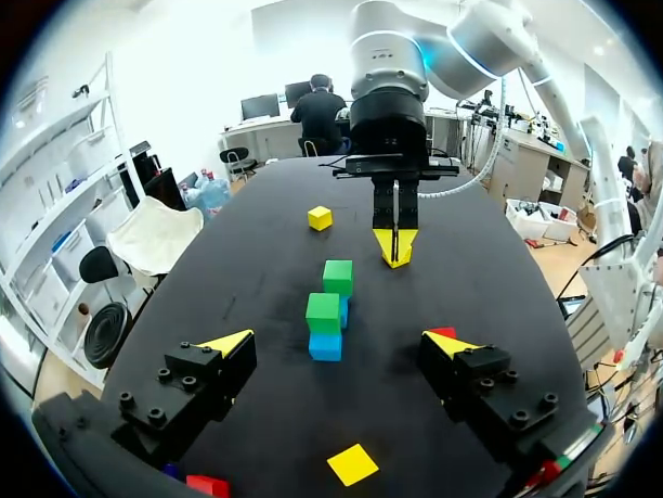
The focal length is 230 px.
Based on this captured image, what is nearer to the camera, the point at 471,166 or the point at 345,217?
the point at 345,217

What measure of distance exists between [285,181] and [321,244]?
0.317 m

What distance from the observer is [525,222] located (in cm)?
132.5

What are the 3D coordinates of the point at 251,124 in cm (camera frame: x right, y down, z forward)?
(-97.1, -151.0, 235.4)

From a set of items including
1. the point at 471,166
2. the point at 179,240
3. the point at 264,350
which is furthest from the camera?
the point at 471,166

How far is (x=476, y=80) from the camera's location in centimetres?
17.5

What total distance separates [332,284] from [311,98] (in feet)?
6.547

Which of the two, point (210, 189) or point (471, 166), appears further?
point (471, 166)

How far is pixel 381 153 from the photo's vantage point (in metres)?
0.217

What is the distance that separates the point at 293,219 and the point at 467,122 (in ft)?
8.503

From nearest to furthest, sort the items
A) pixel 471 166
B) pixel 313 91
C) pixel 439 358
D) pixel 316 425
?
pixel 439 358, pixel 316 425, pixel 313 91, pixel 471 166

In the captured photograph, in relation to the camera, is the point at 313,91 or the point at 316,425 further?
the point at 313,91

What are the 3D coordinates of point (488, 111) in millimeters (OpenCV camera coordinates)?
(1398, -1249, 1411)

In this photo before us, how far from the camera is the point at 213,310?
29.1 cm

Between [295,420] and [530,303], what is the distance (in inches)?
13.56

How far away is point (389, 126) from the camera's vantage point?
0.538 ft

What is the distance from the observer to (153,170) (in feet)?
4.397

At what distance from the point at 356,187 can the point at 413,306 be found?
351 millimetres

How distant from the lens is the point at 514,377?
0.049 metres

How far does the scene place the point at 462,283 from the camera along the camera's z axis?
0.285 metres

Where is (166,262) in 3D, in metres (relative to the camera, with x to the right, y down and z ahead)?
(-0.904, 0.068, 1.010)

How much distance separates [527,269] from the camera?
0.919 feet

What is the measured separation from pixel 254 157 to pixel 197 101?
1.293m
